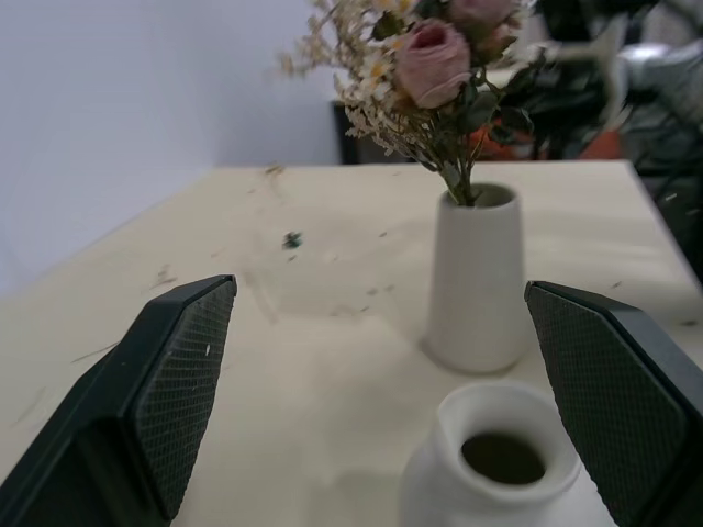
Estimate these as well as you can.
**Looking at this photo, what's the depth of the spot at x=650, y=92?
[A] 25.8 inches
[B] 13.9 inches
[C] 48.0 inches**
B

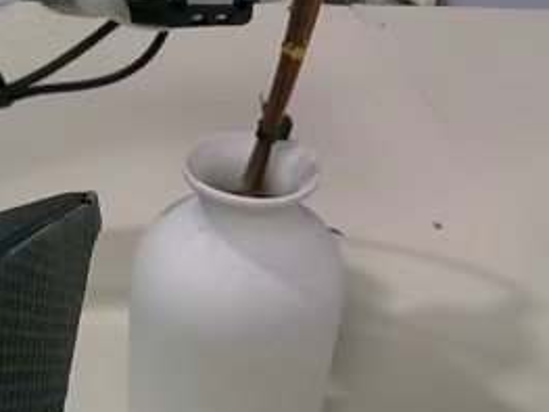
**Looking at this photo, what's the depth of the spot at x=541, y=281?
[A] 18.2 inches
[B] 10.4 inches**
A

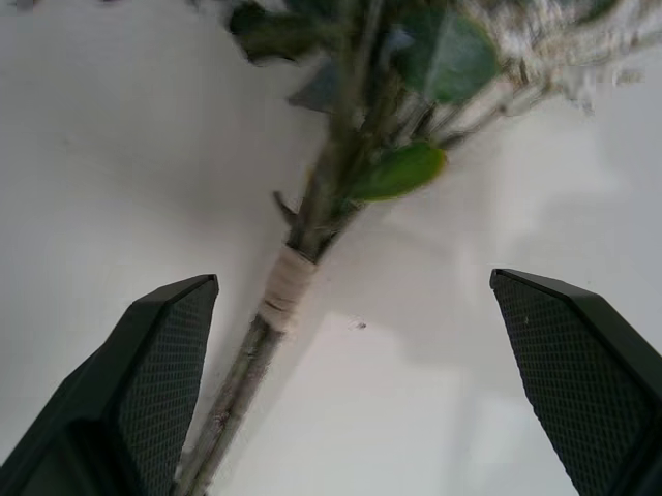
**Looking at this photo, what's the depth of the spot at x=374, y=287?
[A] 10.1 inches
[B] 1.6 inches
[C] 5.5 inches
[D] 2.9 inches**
C

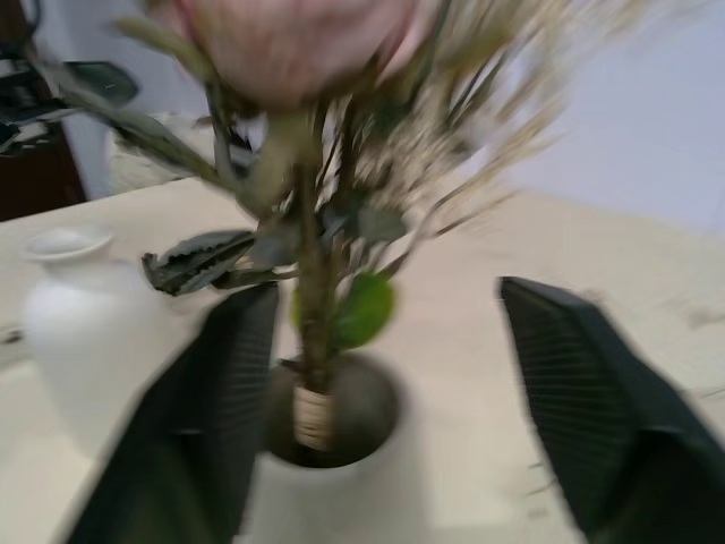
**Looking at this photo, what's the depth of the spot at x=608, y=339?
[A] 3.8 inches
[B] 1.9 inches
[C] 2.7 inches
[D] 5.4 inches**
C

